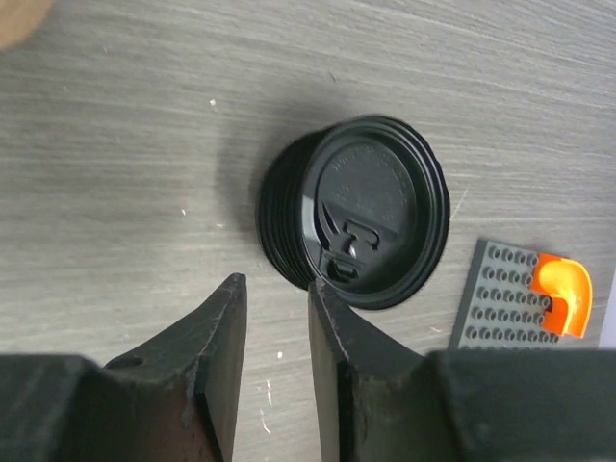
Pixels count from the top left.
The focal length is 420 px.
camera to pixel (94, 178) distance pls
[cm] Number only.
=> 18.9
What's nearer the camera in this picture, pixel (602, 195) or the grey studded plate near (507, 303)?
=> grey studded plate near (507, 303)
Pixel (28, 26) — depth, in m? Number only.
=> 0.128
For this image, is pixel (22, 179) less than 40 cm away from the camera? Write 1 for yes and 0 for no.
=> 1
